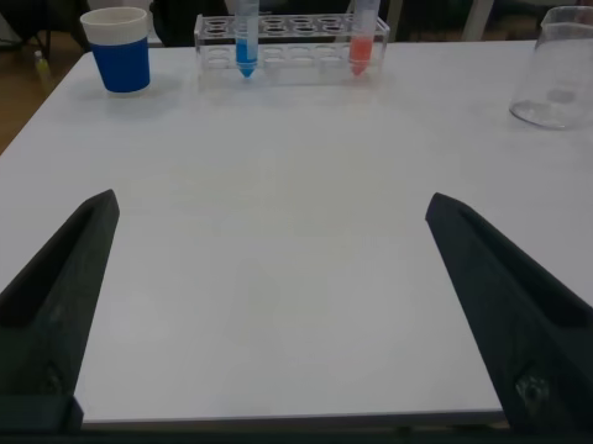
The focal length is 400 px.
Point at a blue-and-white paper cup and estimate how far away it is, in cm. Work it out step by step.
Position in the image: (115, 25)
Edge pixels: (91, 50), (147, 49)
Size in the image = √((147 − 91)² + (50 − 49)²) = 56 px
True size ≈ 6.4 cm
Depth = focal length × true size / size in the image = 400 × 6.4 / 56 = 45.7 cm
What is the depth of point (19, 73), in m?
2.446
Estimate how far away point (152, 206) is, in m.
0.345
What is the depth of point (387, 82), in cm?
53.1
